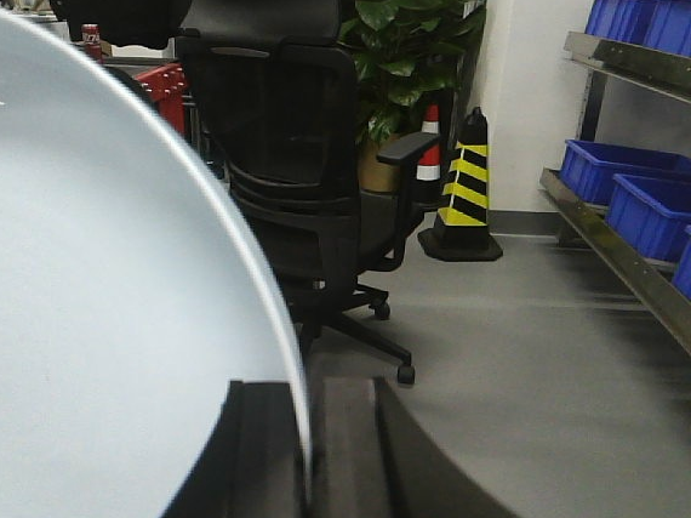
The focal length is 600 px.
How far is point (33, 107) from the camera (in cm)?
15.0
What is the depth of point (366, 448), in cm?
9.0
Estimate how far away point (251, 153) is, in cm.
151.3
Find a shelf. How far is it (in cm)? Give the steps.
Pixel: (624, 271)
Edge pixels: (609, 269), (632, 248)
Size in the image = √((632 - 609)² + (269 - 248)²) = 31 px
True size ≈ 9.4 cm
Depth = focal length × true size / size in the image = 600 × 9.4 / 31 = 181.9 cm
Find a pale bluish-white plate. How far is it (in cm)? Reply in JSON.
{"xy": [62, 314], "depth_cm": 16.6}
